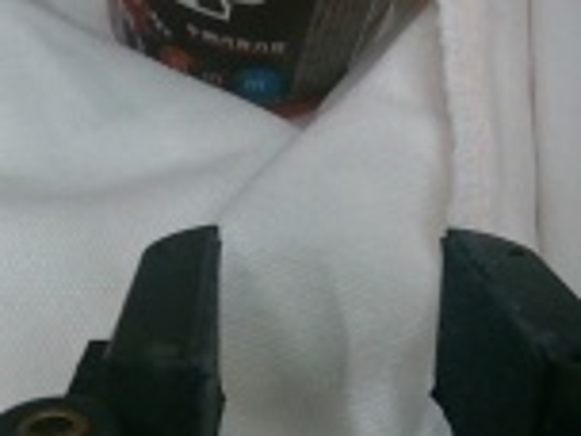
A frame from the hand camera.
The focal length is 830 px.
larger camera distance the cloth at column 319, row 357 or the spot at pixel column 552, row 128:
The spot at pixel column 552, row 128.
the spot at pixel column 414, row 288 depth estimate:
130 millimetres.
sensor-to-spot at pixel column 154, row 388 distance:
69 millimetres.
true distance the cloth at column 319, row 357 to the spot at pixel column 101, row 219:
39 millimetres.
